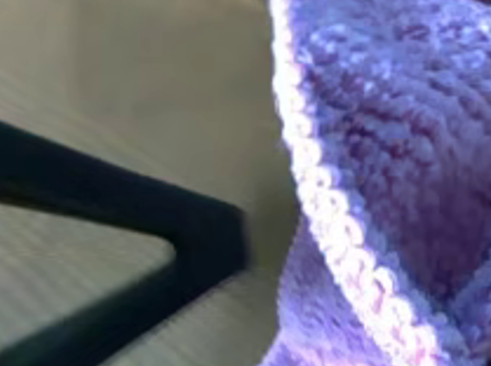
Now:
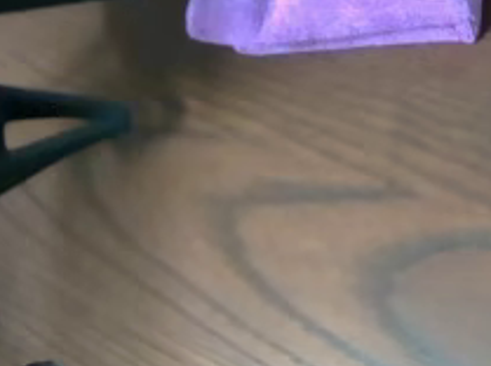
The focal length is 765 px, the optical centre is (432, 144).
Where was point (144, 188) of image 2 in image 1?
out of view
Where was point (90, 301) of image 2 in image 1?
out of view
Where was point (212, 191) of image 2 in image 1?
out of view
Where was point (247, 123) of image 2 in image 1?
out of view
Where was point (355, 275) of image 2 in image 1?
out of view
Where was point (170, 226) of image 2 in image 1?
out of view
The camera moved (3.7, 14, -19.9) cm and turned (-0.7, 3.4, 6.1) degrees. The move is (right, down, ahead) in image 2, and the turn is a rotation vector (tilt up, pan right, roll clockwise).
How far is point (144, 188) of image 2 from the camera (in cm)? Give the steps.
Same point in image 1: out of view, so can't triangulate
Estimated depth ~ 41.1 cm
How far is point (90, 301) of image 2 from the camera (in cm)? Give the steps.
Same point in image 1: out of view, so can't triangulate
Estimated depth ~ 39.6 cm
